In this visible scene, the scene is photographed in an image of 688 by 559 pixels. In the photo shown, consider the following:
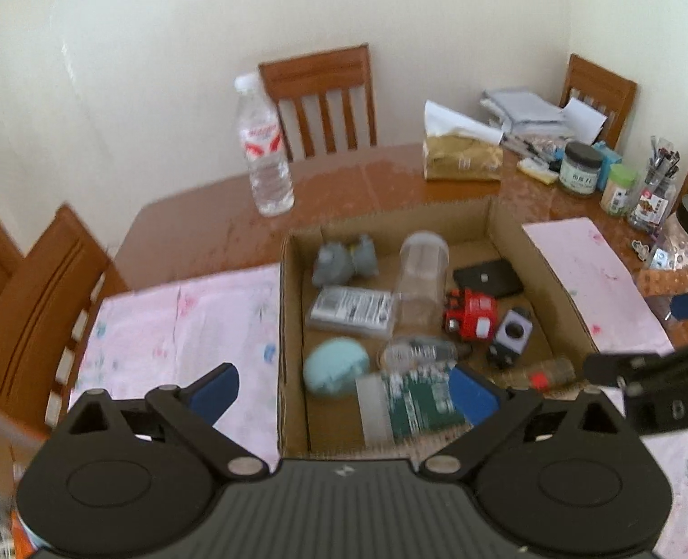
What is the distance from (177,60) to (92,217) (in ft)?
2.774

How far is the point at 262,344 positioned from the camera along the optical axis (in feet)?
1.149

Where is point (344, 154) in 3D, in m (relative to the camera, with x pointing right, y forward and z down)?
(0.000, 0.630, -0.245)

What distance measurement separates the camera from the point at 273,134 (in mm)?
430

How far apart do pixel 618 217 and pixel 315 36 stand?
1060 mm

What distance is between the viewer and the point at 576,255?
37.3cm

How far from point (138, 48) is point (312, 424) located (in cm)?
130.4

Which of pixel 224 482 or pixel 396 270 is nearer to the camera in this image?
pixel 224 482

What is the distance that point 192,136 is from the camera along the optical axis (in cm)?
111.7

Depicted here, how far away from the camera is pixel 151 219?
586mm

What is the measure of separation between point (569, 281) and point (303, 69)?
104.2 centimetres

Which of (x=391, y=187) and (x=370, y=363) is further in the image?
(x=391, y=187)

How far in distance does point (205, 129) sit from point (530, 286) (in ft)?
4.005

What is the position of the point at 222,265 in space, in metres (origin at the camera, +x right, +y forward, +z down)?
(-0.171, 0.453, -0.020)

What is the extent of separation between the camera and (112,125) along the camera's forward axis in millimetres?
988

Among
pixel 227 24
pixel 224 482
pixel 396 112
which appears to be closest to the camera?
pixel 224 482

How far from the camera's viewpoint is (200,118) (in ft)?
3.526

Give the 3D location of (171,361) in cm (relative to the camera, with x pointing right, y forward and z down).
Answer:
(-20.0, 34.4, 9.4)

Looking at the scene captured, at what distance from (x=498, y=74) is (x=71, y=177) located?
188.8 cm

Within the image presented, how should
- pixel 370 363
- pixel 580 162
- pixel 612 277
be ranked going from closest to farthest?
pixel 370 363, pixel 612 277, pixel 580 162

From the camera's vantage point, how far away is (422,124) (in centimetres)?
123.5

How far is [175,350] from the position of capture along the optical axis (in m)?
0.354

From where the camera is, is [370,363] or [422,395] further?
[370,363]
